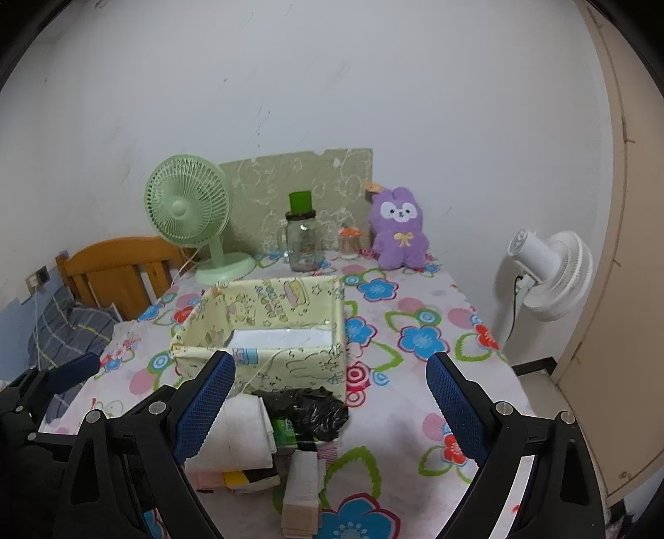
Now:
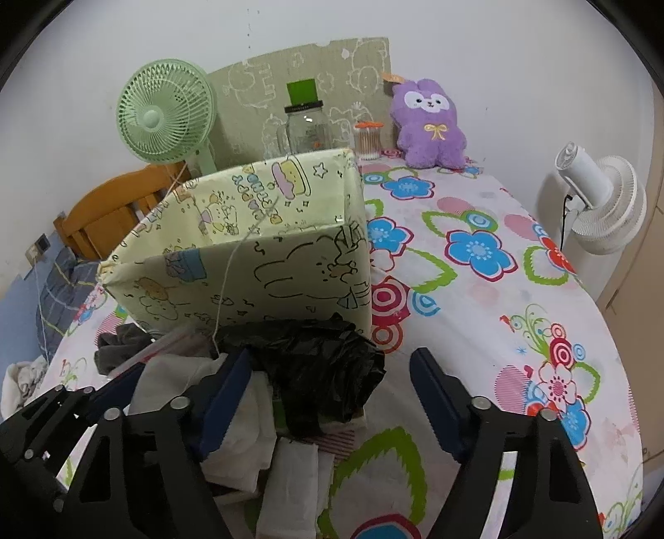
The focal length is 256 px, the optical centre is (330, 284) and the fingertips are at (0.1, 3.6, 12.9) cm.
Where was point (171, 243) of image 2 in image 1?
[210, 328]
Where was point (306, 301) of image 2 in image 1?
[310, 379]
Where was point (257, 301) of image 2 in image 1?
[283, 378]
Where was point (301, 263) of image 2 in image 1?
[311, 361]
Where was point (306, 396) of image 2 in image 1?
[307, 429]
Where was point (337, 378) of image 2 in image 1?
[324, 421]
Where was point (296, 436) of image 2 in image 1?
[304, 448]
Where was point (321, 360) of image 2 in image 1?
[315, 412]
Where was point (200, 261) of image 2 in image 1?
[256, 356]
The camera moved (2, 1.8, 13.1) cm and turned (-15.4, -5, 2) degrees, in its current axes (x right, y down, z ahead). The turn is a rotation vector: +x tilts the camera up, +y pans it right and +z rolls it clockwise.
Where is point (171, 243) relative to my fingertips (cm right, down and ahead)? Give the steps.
Same point in image 1: (210, 328)
Lens distortion: too large to triangulate
Estimated depth ≈ 21.8 cm
Right of the camera ≈ -15.9 cm
Down from the camera ≈ -4.1 cm
Offset = (right, down, depth) - fingertips = (-15.9, -4.1, 21.8) - (0.1, 3.6, 12.9) = (-16.0, -7.7, 8.9) cm
Is that point where the fingertips would close? no
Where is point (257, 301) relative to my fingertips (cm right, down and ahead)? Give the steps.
Same point in image 1: (283, 378)
Lens distortion: small
With the camera's turn undone = (283, 378) rotated by (15.4, 5, -2) degrees = (310, 306)
Parallax in x = 310 - 257 = 53 px
Pixels from centre = 310 - 330 = -20 px
Depth = (focal length · move right - pixels from centre · move ahead) / parallax = (256 · 2 - (-20) · 13.1) / 53 = (512 - (-262)) / 53 = 774 / 53 = 14.6 cm
Right of the camera = (x - centre x) · depth / focal length = (257 - 330) · 14.6 / 256 = -4.2 cm
Down from the camera = (y - centre y) · depth / focal length = (301 - 284) · 14.6 / 256 = 1.0 cm
Offset = (right, down, depth) - fingertips = (-4.2, 1.0, 14.6) - (0.1, 3.6, 12.9) = (-4.3, -2.6, 1.7) cm
Is that point where the fingertips would close? no
